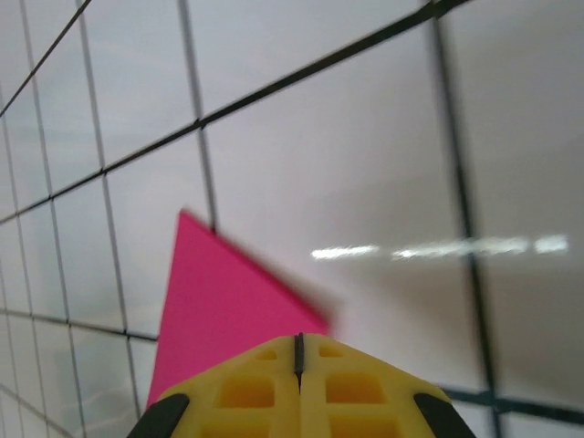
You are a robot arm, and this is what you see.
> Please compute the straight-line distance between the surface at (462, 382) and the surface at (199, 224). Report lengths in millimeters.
116 mm
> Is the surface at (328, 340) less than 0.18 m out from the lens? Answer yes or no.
Yes
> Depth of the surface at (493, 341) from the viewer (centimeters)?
8.9 cm
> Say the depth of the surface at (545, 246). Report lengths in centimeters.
8.0 cm
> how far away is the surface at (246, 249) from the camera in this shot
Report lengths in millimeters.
143 mm
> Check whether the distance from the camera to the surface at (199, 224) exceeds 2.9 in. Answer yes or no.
Yes
